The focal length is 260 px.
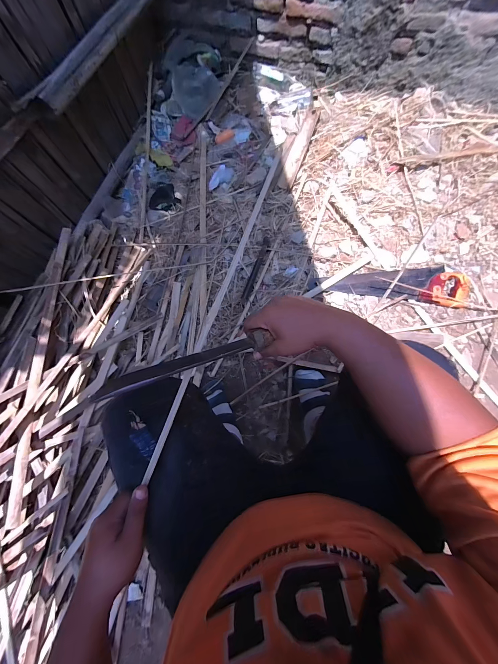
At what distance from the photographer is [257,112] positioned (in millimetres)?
1086

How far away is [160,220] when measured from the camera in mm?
958

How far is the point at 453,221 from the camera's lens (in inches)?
35.10

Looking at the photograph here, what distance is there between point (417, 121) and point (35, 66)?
1263mm

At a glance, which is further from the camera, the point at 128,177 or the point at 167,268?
the point at 128,177

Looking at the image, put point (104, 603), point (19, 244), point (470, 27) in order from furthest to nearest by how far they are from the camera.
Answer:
point (470, 27)
point (19, 244)
point (104, 603)

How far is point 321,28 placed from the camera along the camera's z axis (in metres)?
0.948

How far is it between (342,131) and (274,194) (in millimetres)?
394

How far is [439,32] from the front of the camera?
89.7 centimetres

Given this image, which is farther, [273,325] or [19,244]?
[19,244]

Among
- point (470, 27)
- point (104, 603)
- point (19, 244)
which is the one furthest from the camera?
point (470, 27)

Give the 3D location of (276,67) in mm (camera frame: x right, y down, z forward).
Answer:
(113, -1100, 1078)

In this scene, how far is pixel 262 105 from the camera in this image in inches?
43.07

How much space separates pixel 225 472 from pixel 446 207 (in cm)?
108.5

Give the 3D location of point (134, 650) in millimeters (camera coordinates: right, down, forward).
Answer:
(-288, 802, 652)

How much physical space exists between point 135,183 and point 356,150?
0.867 meters

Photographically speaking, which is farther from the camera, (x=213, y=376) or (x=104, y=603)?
(x=213, y=376)

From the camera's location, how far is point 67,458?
0.671m

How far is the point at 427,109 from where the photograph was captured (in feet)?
3.310

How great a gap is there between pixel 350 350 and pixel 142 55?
139.1 centimetres

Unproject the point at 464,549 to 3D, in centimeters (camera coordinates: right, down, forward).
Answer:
(19.9, 20.2, 24.0)

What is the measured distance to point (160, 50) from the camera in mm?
1057

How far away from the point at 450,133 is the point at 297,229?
0.732m
